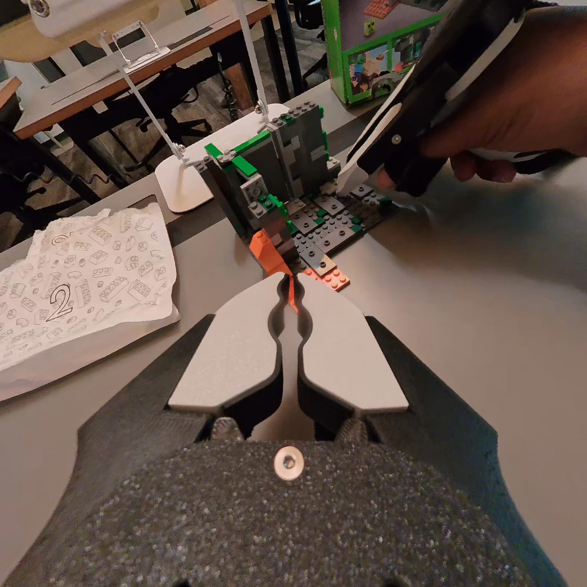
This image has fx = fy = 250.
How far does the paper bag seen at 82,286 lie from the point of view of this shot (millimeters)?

259

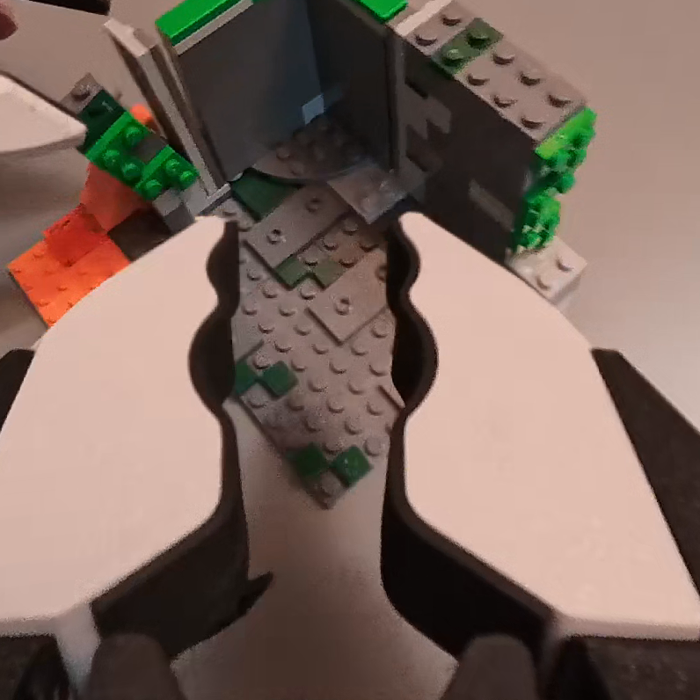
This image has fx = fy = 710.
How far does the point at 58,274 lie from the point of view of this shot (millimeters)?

224

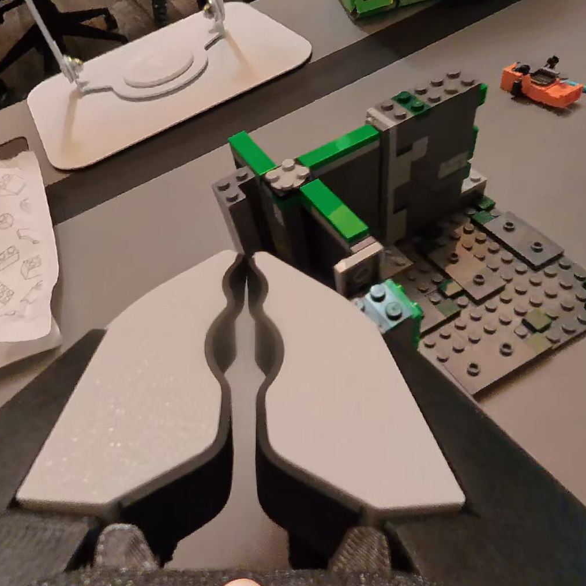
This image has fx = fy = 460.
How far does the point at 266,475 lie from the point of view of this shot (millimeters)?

71

